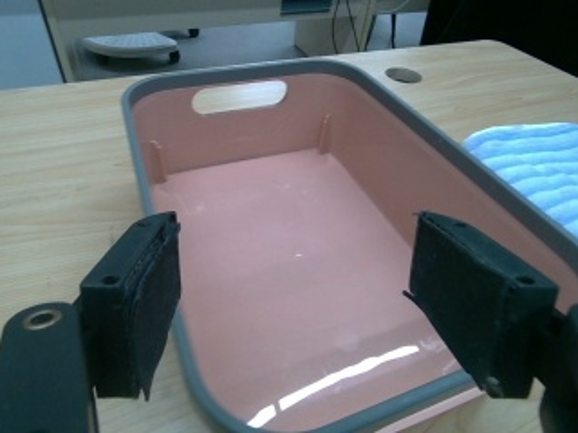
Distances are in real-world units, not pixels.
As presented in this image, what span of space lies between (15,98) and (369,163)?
0.40 metres

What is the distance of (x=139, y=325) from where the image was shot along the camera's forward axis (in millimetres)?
69

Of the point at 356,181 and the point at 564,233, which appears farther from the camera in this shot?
the point at 356,181

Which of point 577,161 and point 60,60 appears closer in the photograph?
point 577,161

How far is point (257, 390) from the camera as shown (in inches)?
8.47

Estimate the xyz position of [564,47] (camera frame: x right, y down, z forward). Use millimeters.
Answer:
(772, -476, 1169)

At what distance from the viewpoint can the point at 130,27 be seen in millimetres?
1265

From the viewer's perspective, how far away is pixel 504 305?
2.84 inches

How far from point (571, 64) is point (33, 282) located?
140.6 cm

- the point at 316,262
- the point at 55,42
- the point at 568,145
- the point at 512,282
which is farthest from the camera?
the point at 55,42

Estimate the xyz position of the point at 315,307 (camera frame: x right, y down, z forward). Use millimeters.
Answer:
(17, 60, 259)

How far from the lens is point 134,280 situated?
6.9 cm

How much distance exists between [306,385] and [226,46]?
6.721 feet

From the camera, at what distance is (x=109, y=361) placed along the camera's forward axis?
6.7 centimetres

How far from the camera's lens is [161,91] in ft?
0.96

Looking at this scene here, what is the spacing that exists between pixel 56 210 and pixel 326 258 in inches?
8.49

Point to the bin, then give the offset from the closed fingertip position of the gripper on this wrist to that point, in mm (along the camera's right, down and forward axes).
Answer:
[297, 235], offset (6, 7, 190)

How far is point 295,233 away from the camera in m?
0.30
